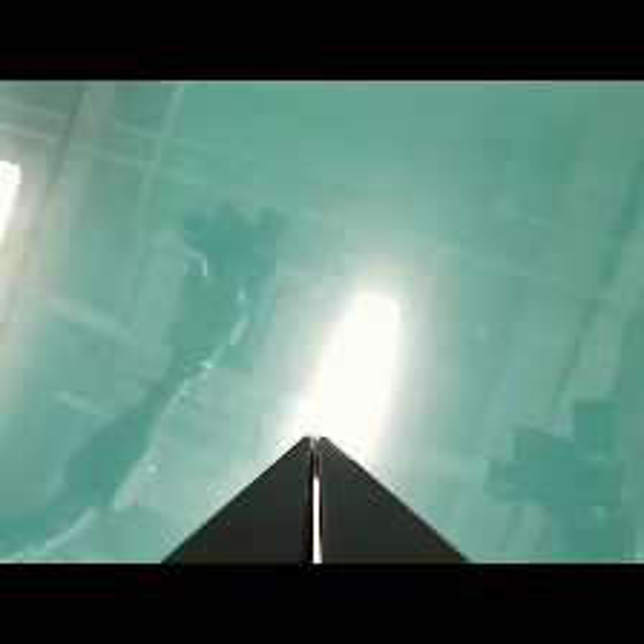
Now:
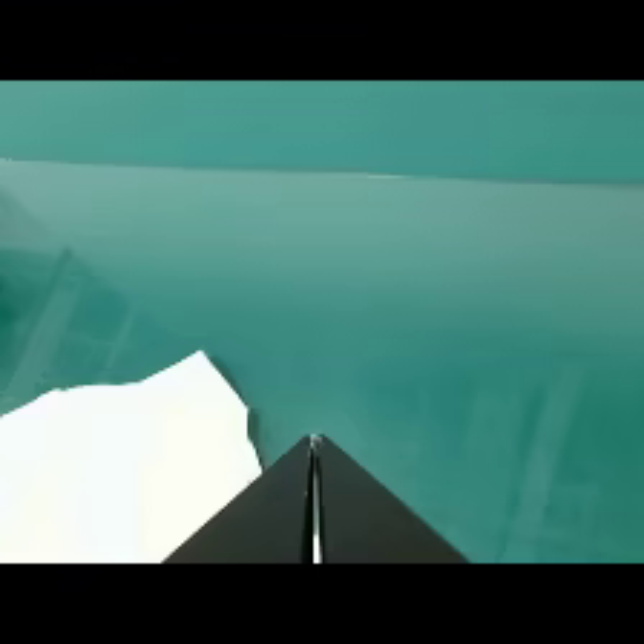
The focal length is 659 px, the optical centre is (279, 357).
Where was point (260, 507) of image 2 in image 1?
on the gripper
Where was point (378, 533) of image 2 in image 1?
on the gripper
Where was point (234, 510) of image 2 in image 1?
on the gripper
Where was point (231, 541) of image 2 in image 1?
on the gripper
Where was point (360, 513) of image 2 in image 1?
on the gripper
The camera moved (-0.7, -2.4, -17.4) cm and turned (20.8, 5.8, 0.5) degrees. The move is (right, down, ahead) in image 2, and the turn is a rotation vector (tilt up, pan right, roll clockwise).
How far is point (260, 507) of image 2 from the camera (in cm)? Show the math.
Match in image 1: it moves with the camera, so can't triangulate
Depth ≈ 12.4 cm
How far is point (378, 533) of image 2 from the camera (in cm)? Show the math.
Match in image 1: it moves with the camera, so can't triangulate
Depth ≈ 11.3 cm
